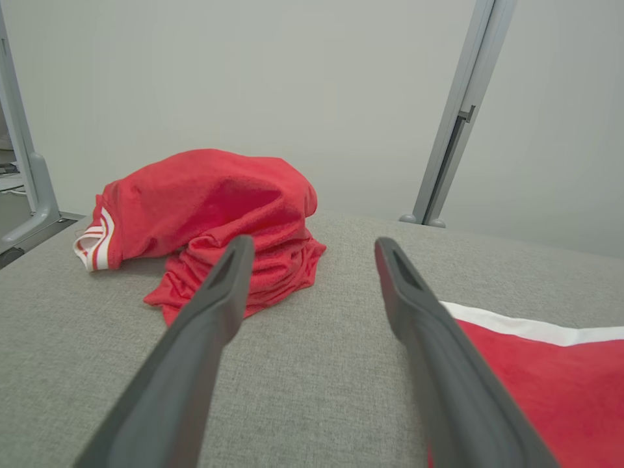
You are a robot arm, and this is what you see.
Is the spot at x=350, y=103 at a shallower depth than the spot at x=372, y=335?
No.
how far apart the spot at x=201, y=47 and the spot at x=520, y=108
Around 65.5 centimeters.
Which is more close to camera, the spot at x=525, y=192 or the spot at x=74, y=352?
The spot at x=74, y=352.
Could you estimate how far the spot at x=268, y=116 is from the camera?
Around 69.2 centimeters.
